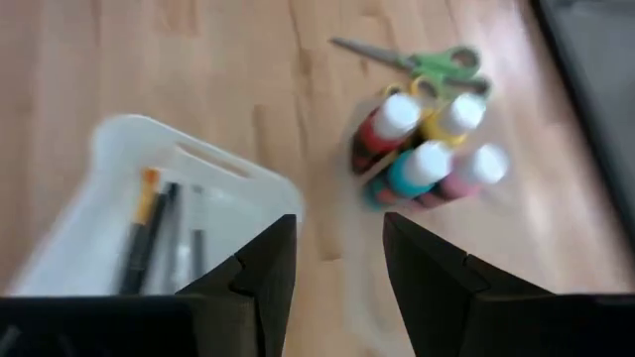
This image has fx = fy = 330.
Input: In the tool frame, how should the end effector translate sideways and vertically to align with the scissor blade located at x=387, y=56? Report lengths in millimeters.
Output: 71 right, 54 up
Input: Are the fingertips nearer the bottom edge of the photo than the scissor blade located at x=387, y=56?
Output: yes
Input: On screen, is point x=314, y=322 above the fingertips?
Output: no
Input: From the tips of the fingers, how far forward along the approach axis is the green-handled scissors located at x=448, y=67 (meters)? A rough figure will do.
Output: 0.30
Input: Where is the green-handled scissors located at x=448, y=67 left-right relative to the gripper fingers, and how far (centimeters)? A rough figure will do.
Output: 14 right
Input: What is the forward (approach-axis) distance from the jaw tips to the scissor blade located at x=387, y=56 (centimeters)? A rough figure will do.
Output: 30
